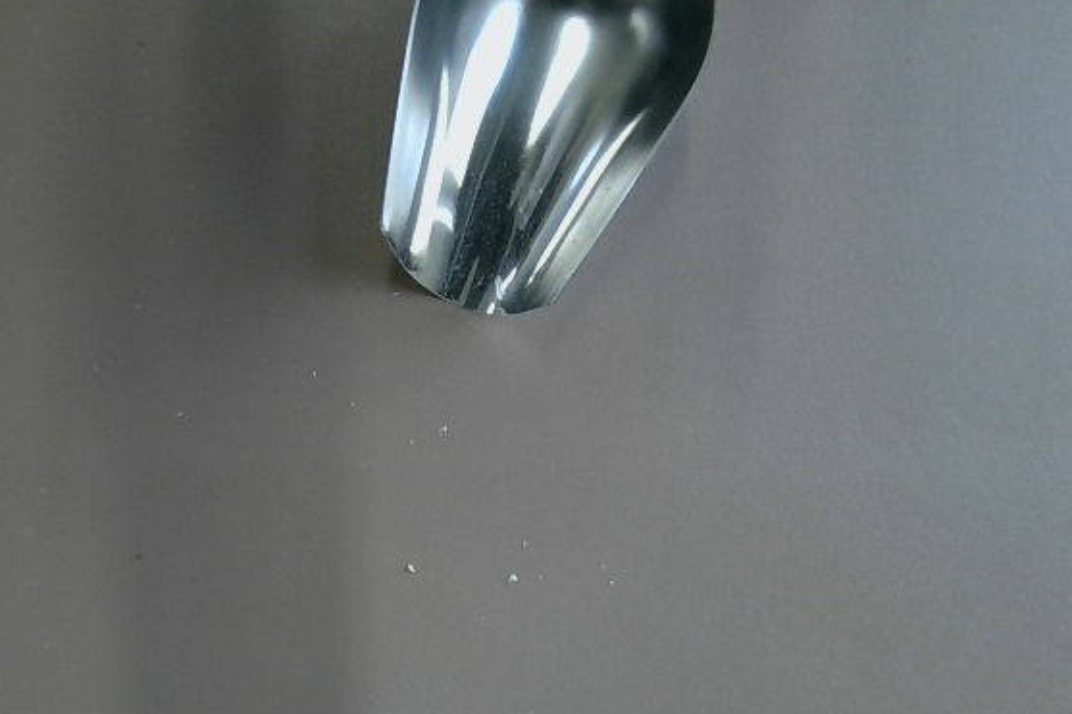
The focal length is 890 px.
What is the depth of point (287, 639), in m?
0.347
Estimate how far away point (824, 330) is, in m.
0.332
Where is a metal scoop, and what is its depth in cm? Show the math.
Position in the image: (543, 143)
Edges: (392, 121), (647, 163)
Size in the image = sqrt((647 - 392)**2 + (163 - 121)**2) = 258 px
True size ~ 8.9 cm
Distance = focal length * true size / size in the image = 890 * 8.9 / 258 = 30.7 cm
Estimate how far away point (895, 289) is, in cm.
33.1
